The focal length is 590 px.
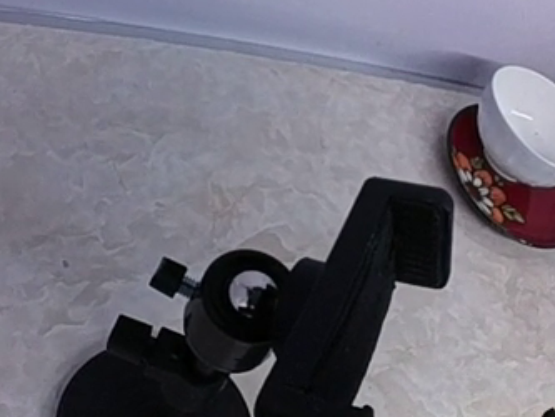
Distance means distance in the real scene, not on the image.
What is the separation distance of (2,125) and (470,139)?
1.297ft

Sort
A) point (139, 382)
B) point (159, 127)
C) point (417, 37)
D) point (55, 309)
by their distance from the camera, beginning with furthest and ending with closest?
1. point (417, 37)
2. point (159, 127)
3. point (55, 309)
4. point (139, 382)

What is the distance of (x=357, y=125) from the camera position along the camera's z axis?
500 mm

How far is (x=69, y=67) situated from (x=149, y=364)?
12.37 inches

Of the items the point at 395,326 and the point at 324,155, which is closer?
the point at 395,326

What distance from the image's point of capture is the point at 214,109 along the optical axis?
1.512 ft

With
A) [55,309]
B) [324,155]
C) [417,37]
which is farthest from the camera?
[417,37]

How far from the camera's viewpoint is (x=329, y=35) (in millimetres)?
541

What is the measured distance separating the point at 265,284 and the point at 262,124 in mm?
330

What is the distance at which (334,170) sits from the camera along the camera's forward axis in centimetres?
46.5

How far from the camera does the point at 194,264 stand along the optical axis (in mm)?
384

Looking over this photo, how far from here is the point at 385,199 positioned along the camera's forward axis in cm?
14.8

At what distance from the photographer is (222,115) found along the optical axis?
0.459 metres

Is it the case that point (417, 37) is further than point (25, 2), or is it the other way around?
point (417, 37)

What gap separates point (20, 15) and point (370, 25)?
0.323 metres

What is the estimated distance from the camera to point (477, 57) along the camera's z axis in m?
0.581

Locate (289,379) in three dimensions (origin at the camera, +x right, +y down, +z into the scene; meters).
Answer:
(0.002, 0.035, 0.117)

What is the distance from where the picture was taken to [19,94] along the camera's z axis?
0.410m

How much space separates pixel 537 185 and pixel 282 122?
22.8 centimetres

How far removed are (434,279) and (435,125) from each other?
397mm

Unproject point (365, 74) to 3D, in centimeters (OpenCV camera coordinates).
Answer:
(8.4, -12.6, 54.3)

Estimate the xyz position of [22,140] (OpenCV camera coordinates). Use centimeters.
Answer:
(-18.1, -4.6, 39.0)

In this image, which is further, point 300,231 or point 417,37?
point 417,37
